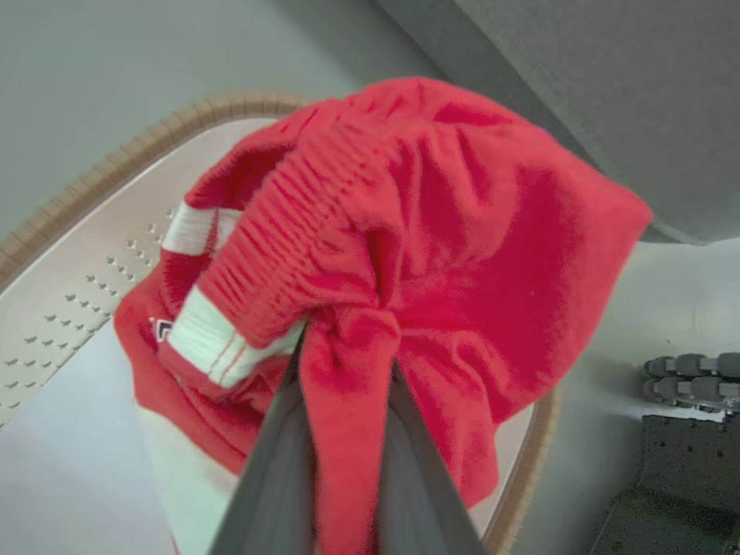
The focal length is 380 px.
- distance from pixel [62, 241] to pixel [637, 307]?
(A) 23.6 inches
(B) 9.5 inches
(C) 15.0 inches
(D) 6.1 inches
- A
- How far would I have to move to get from pixel [499, 516] to pixel [734, 81] in a straight line?
(A) 17.5 inches
(B) 10.5 inches
- B
- Looking at this photo, what's the depth of pixel [62, 241]?
(A) 10.4 inches
(B) 5.8 inches
- B
- Pixel [734, 81] is how far from the camera?
(A) 6.1 inches
(B) 8.6 inches
- B
- What is the depth value of pixel [92, 346]?
(A) 8.0 inches
(B) 17.0 inches
- A
- does pixel [499, 516] sit further than 10 inches away from the lens
(A) Yes
(B) No
- B
- How far into the scene is pixel [637, 307], counting from the camera?
(A) 6.2 inches
(B) 19.9 inches
(C) 11.1 inches
- B
